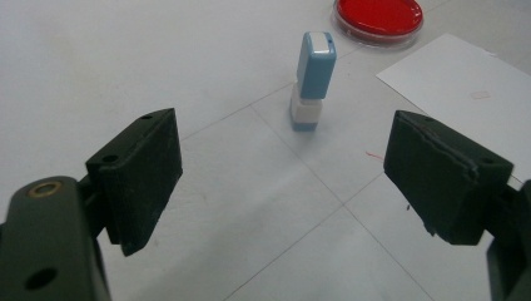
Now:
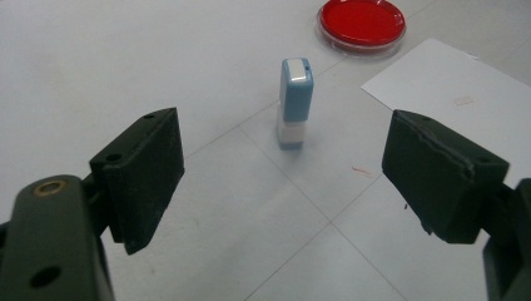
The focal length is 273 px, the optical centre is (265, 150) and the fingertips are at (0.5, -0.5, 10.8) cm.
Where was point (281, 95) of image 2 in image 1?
[299, 72]
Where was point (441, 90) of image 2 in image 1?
[458, 84]
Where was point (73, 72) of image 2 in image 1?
[82, 43]
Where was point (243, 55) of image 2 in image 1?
[258, 38]
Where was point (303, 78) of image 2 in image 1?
[326, 51]
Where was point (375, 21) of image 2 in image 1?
[392, 12]
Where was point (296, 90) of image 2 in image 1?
[317, 63]
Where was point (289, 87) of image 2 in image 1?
[311, 60]
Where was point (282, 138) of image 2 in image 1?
[296, 118]
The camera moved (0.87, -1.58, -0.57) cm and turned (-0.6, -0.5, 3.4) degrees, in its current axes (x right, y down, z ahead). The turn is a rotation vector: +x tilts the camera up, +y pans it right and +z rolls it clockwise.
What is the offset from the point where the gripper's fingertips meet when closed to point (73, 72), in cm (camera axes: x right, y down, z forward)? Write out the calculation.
Match in image 1: (82, 43)
Lens distortion: small
Without the rotation = (82, 43) rotated by (0.6, 0.5, -3.4) degrees = (79, 51)
Disparity in y = 51 - 72 = -21 px
Pixels from centre = 51 - 150 = -99 px
Depth = (focal length * move down - pixels from centre * move ahead) / disparity = (273 * (-1.58) - (-99) * (-0.57)) / (-21) = (-431.34 - 56.43) / (-21) = -487.77 / (-21) = 23.2 cm
Right of the camera ≈ -16.6 cm
Down from the camera ≈ -6.8 cm
Offset = (right, down, depth) - fingertips = (-16.6, -6.8, 23.2) - (0.5, -0.5, 10.8) = (-17.1, -6.3, 12.4) cm
Between the fingers? no
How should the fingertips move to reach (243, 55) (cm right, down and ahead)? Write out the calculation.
Match in image 1: (258, 38)
Lens distortion: small
Without the rotation = (258, 38) rotated by (0.6, 0.5, -3.4) degrees = (254, 35)
Disparity in y = 35 - 55 = -20 px
Pixels from centre = 35 - 150 = -115 px
Depth = (focal length * move down - pixels from centre * move ahead) / disparity = (273 * (-1.58) - (-115) * (-0.57)) / (-20) = (-431.34 - 65.55) / (-20) = -496.89 / (-20) = 24.8 cm
Right of the camera = (x - centre x) * depth / focal length = (243 - 265) * 24.8 / 273 = -2.0 cm
Down from the camera = (y - centre y) * depth / focal length = (55 - 150) * 24.8 / 273 = -8.6 cm
Offset = (right, down, depth) - fingertips = (-2.0, -8.6, 24.8) - (0.5, -0.5, 10.8) = (-2.5, -8.1, 14.0) cm
Between the fingers? no
